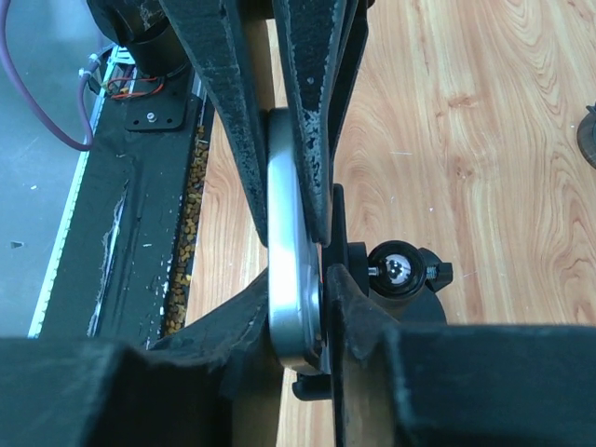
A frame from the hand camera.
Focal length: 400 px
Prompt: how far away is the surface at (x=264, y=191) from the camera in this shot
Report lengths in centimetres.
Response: That's 10.4 cm.

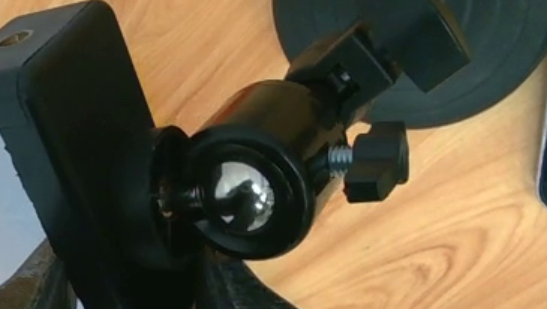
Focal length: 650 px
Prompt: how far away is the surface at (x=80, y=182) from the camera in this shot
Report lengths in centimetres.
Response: That's 11.0 cm.

